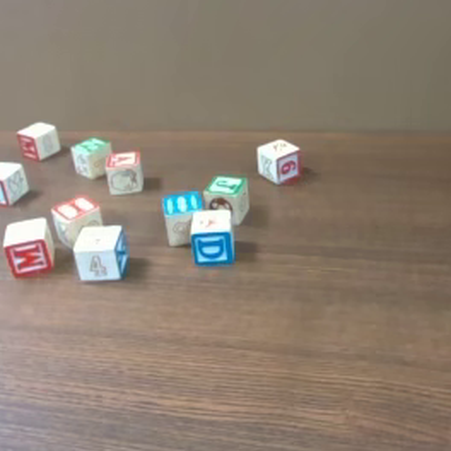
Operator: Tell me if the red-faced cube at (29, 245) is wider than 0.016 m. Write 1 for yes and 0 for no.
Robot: 1
